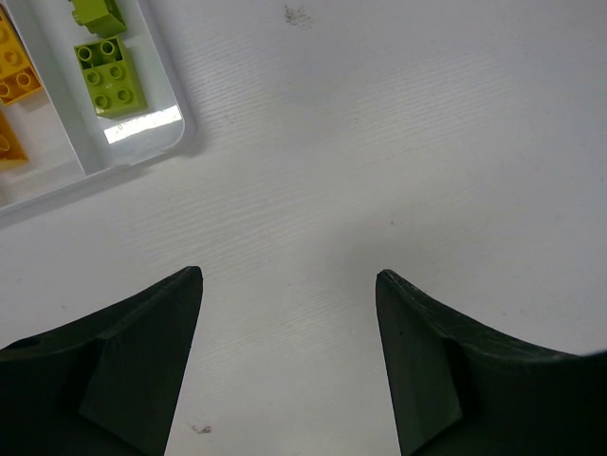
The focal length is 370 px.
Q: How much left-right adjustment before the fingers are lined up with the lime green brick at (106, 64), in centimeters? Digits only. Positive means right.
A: -13.1
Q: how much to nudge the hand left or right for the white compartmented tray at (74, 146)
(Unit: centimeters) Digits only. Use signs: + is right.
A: -15.0
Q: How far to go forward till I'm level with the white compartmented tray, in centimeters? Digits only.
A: 12.3
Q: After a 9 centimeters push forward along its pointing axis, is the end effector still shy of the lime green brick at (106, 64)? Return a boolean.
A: True
